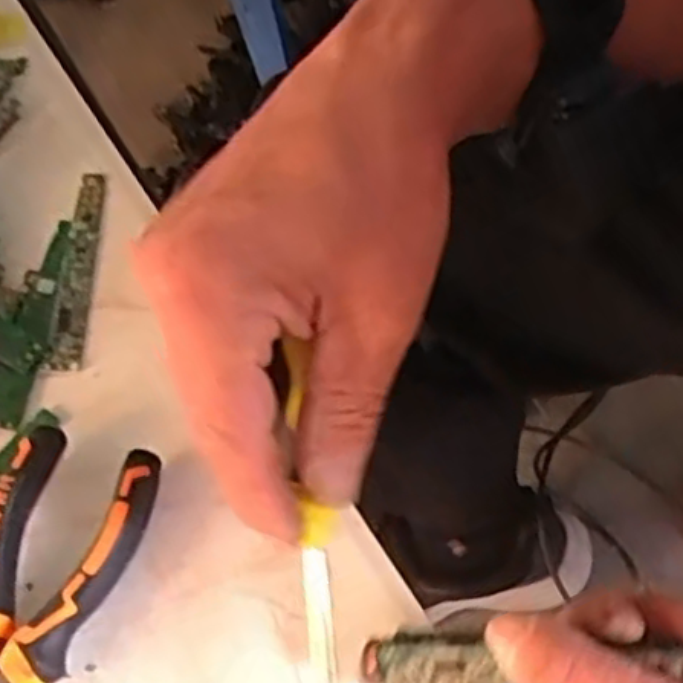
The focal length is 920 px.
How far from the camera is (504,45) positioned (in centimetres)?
27.0

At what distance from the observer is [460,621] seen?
2.372 ft

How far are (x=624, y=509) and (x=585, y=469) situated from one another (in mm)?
64

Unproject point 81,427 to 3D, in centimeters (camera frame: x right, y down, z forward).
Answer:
(-9.9, 3.6, 38.6)

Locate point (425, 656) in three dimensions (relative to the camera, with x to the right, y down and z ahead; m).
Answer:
(0.027, 0.101, 0.286)

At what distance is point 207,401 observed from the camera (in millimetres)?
247

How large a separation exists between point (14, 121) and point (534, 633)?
34.8cm

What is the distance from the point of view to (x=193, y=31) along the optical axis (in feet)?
3.514

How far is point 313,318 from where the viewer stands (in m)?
0.258

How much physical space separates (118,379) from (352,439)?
162 mm

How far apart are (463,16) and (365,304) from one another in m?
0.083

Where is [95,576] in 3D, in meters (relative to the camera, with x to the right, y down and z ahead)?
(-0.086, 0.085, 0.339)

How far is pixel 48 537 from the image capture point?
1.201ft

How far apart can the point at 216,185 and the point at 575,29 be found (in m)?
0.121

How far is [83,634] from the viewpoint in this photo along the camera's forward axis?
340mm

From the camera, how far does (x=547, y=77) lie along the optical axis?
29.5cm

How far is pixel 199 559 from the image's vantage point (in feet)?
1.140
